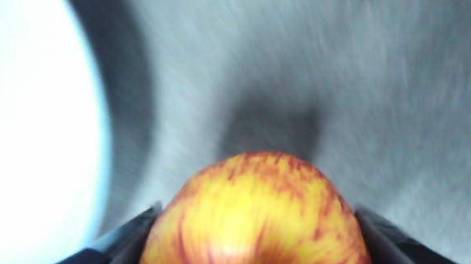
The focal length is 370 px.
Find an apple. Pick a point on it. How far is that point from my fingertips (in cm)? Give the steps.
Where the fingertips would meet: at (257, 214), depth ≈ 13.4 cm
Apple: at (257, 234), depth ≈ 8.6 cm
Forward = object depth - fingertip depth = 8.6 - 13.4 = -4.8 cm
Right of the fingertips ≈ 0.0 cm
Down from the fingertips ≈ -0.5 cm
Distance = √(forward² + right² + down²) = √((-4.8)² + 0.0² + (-0.5)²) = 4.8 cm
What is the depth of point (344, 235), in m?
0.093
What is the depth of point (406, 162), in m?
0.160
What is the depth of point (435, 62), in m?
0.151
